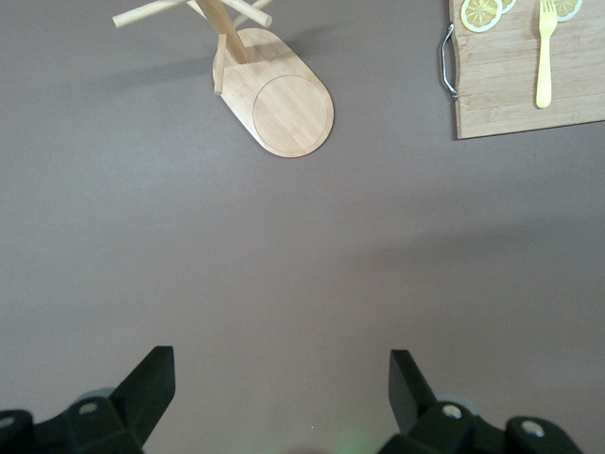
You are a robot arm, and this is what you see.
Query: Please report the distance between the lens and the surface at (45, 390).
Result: Looks like 66.5 centimeters.
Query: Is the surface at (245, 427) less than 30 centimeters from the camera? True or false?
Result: False
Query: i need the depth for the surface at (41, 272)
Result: About 63.1 centimeters from the camera.
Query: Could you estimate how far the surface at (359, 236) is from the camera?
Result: Roughly 62.6 centimeters.
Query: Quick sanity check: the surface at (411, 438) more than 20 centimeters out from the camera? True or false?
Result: False
